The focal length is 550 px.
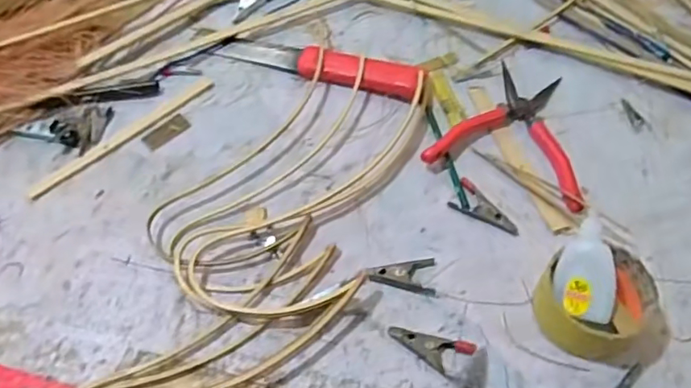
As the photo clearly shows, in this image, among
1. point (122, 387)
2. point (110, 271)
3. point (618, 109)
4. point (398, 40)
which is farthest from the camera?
point (398, 40)

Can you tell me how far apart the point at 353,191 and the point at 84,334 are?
0.26 metres

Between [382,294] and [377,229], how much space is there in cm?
6.4

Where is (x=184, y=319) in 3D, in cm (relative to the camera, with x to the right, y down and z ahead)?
(-13.3, 10.3, 45.4)

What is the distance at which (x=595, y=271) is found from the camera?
408 mm

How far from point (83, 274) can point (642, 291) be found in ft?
1.51

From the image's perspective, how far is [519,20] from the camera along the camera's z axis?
654 millimetres

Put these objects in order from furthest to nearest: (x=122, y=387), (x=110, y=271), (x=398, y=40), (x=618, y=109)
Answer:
1. (x=398, y=40)
2. (x=618, y=109)
3. (x=110, y=271)
4. (x=122, y=387)

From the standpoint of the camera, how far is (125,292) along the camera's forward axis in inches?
18.51

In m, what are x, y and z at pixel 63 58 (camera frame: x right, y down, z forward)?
(-0.312, -0.150, 0.609)

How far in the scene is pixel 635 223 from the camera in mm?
498

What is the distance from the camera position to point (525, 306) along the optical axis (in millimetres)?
457

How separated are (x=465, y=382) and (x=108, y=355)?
28.7cm

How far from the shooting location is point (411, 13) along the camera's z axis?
2.174 ft

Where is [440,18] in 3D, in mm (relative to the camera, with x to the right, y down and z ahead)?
(113, -210, 658)

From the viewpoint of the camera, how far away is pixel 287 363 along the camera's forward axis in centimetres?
43.4

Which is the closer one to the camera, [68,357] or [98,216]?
[68,357]

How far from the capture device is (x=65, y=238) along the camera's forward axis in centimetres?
49.9

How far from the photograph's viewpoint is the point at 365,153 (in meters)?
0.55

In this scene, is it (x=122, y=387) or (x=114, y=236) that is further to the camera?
(x=114, y=236)

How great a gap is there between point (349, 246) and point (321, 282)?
45mm

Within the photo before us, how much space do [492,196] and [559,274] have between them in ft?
0.39

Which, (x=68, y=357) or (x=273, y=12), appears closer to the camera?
(x=68, y=357)
